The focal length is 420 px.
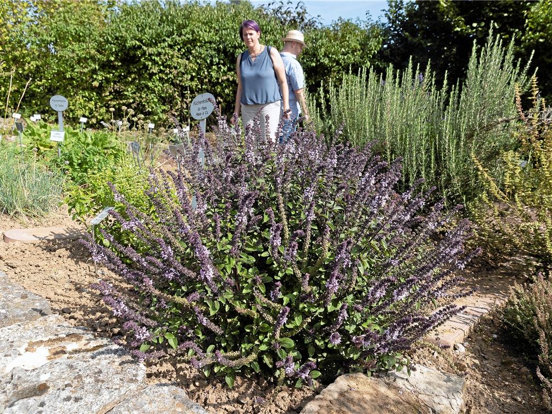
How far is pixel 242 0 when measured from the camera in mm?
9388

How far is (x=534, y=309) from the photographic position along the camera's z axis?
2475mm

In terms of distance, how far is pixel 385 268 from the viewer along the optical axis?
1.92 metres

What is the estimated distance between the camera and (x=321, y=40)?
7.85 m

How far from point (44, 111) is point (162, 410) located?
930cm

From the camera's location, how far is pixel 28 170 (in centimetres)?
470

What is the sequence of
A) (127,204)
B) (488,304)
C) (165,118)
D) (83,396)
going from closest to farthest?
1. (83,396)
2. (127,204)
3. (488,304)
4. (165,118)

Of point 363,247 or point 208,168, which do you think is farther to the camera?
point 208,168

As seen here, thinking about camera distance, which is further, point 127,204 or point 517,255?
point 517,255

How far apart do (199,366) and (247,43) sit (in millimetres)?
3447

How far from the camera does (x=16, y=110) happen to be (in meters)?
8.86

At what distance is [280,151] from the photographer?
2.43 metres

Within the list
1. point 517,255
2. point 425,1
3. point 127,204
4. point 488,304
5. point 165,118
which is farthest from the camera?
point 165,118

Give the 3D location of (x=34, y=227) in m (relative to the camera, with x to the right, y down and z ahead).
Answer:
(-2.26, 0.19, 3.98)

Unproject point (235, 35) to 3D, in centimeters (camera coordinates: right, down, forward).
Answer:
(-77, -331, 808)

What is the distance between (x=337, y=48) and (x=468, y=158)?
15.0 ft

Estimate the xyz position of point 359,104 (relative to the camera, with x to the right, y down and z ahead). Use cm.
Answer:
(96, -118, 479)

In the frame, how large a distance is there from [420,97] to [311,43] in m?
3.88

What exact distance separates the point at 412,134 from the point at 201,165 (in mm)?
2484

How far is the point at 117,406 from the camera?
5.52ft

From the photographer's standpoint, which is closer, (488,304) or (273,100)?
(488,304)

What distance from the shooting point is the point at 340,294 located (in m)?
1.86

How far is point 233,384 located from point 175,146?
4.20m
